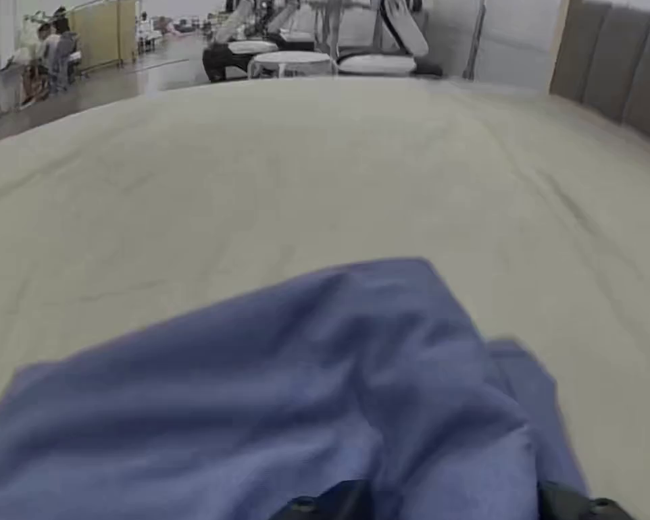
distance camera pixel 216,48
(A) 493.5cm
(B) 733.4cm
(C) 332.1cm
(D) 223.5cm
C
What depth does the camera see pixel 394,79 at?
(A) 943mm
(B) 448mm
A
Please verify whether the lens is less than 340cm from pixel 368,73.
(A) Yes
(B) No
A
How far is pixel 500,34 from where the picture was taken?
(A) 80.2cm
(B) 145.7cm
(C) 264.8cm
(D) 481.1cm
C
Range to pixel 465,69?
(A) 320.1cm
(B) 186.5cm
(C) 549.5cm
A
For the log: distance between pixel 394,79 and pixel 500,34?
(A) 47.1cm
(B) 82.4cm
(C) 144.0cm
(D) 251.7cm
D
